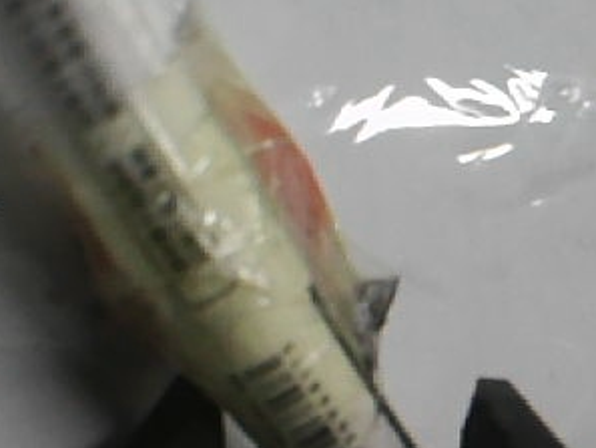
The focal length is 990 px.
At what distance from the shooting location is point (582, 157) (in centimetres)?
16.1

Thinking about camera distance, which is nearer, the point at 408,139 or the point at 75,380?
the point at 75,380

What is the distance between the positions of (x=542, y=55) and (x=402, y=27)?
29 millimetres

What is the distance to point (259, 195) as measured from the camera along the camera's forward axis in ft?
0.379

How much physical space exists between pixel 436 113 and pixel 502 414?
0.173ft

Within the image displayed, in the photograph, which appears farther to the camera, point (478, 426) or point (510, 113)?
point (510, 113)

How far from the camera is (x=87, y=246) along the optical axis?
0.124m

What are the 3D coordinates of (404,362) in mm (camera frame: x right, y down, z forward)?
(15, 20, 145)

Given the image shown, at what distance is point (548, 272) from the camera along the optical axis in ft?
0.526

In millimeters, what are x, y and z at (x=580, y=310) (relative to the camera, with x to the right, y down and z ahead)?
(48, 15, 166)

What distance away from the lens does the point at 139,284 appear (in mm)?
115

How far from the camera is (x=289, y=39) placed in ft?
0.413

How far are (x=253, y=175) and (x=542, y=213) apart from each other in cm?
6.1

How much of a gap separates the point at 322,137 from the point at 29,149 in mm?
39

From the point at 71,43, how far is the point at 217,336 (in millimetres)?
36

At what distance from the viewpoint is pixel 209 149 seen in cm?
11.3

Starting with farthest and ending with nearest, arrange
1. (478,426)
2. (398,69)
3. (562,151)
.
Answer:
1. (562,151)
2. (398,69)
3. (478,426)

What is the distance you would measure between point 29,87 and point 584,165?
0.093 meters

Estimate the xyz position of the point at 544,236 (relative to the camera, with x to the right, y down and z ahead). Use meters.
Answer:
(0.040, 0.002, 0.158)

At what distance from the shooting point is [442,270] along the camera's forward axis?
147mm

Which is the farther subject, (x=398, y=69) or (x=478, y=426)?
(x=398, y=69)

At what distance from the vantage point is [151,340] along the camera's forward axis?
12.0 centimetres

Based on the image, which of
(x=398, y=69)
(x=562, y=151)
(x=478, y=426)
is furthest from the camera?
(x=562, y=151)
